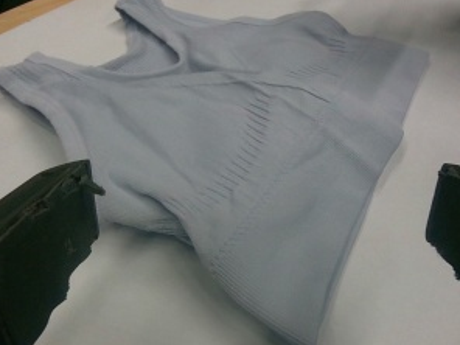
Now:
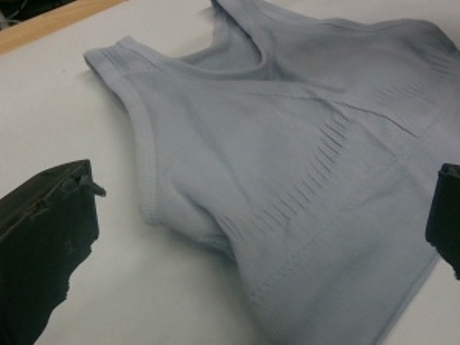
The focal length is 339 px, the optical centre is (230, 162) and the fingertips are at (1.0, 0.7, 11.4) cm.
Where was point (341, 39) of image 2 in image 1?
[248, 34]
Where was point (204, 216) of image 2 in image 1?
[149, 203]
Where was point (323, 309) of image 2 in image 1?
[279, 263]
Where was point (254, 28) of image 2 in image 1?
[166, 33]
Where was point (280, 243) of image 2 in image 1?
[228, 212]
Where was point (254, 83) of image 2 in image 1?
[175, 77]
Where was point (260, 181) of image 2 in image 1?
[197, 162]
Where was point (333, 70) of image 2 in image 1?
[247, 59]
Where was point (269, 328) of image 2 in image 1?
[233, 292]
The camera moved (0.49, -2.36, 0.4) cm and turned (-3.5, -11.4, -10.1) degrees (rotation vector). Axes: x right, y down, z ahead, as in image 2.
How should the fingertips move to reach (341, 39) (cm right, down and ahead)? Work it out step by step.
Match in image 1: (248, 34)
Lens distortion: small
Corrected for the turn = (248, 34) rotated by (3.5, 11.4, 10.1) degrees = (344, 16)
Disparity in y = 16 - 39 = -23 px
Pixels from centre = 16 - 162 = -146 px
Depth = (focal length * move down - pixels from centre * move ahead) / disparity = (339 * (-2.36) - (-146) * 0.4) / (-23) = (-800.04 - (-58.4)) / (-23) = -741.64 / (-23) = 32.2 cm
Right of the camera = (x - centre x) * depth / focal length = (341 - 230) * 32.2 / 339 = 10.5 cm
Down from the camera = (y - centre y) * depth / focal length = (39 - 162) * 32.2 / 339 = -11.7 cm
From the fingertips = (right, down, depth) - fingertips = (10.5, -11.7, 32.2) - (1.0, 0.7, 11.4) = (9.5, -12.4, 20.8) cm
Would the fingertips close on that exact spot? no
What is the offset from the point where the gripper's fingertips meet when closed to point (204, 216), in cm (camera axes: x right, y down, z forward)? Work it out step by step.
Match in image 1: (149, 203)
Lens distortion: small
Corrected for the turn = (149, 203) rotated by (3.5, 11.4, 10.1) degrees = (214, 173)
Disparity in y = 173 - 216 = -43 px
Pixels from centre = 173 - 162 = 11 px
Depth = (focal length * move down - pixels from centre * move ahead) / disparity = (339 * (-2.36) - 11 * 0.4) / (-43) = (-800.04 - 4.4) / (-43) = -804.44 / (-43) = 18.7 cm
Right of the camera = (x - centre x) * depth / focal length = (204 - 230) * 18.7 / 339 = -1.4 cm
Down from the camera = (y - centre y) * depth / focal length = (216 - 162) * 18.7 / 339 = 3.0 cm
From the fingertips = (right, down, depth) - fingertips = (-1.4, 3.0, 18.7) - (1.0, 0.7, 11.4) = (-2.4, 2.3, 7.3) cm
Would the fingertips close on that exact spot? no
